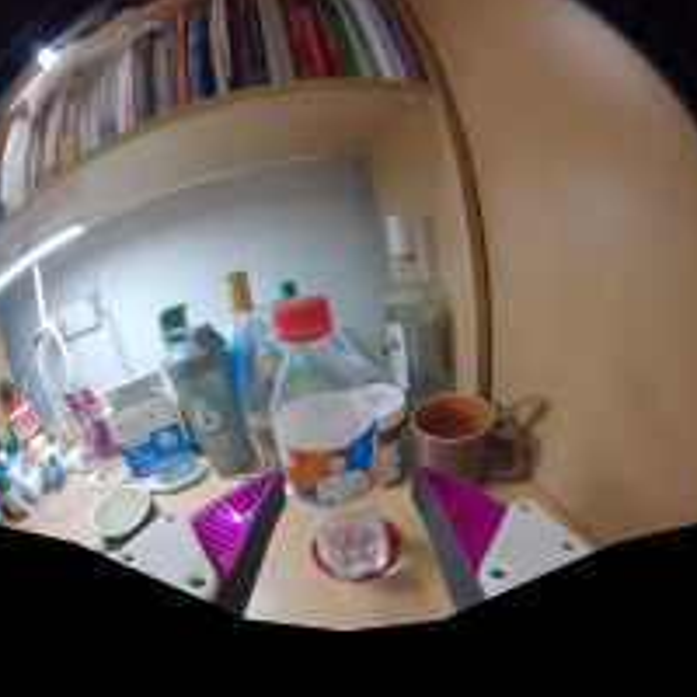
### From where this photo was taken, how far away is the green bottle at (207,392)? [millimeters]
362 mm

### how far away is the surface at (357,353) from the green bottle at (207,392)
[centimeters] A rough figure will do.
22 cm

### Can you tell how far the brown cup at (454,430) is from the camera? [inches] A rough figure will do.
16 in

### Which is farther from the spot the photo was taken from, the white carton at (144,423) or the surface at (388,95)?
The white carton at (144,423)

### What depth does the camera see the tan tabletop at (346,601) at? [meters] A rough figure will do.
0.21 m

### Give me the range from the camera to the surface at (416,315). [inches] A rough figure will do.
15 in

